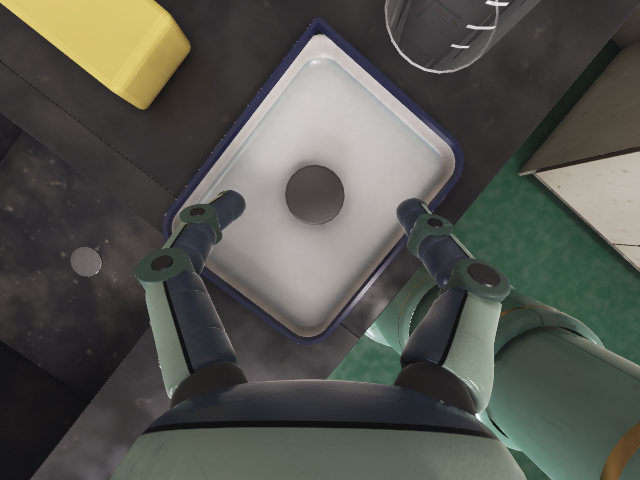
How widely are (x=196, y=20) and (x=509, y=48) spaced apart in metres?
0.234

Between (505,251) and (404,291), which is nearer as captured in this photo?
(404,291)

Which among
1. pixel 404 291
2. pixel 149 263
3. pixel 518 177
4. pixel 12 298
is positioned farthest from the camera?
pixel 518 177

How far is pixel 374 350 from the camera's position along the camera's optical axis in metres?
1.060

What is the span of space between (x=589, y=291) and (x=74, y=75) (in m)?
1.707

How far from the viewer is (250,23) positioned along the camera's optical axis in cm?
17.1

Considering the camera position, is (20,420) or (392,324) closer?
(20,420)

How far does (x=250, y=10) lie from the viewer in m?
0.171

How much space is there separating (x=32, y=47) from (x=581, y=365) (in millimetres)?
605

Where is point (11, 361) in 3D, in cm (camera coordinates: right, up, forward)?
(-48.4, -19.1, 37.0)

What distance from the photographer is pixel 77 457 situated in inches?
7.64

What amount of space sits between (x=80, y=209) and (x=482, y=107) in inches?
21.15

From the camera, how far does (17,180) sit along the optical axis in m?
0.362

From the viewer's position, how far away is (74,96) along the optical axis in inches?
6.74

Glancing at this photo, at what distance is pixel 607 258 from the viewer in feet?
3.493

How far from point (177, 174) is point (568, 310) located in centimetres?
158.0

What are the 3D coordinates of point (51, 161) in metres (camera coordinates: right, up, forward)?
(-0.412, 0.120, 0.362)

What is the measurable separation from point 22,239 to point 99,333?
7.37 inches

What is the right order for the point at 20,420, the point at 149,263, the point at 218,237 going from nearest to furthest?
the point at 149,263 < the point at 218,237 < the point at 20,420

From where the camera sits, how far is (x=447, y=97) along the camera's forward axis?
18.1 cm

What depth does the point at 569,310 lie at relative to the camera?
1.079 metres

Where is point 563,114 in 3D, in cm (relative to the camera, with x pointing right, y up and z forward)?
(103.6, 53.4, 100.4)

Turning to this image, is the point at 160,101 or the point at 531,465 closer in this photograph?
the point at 160,101
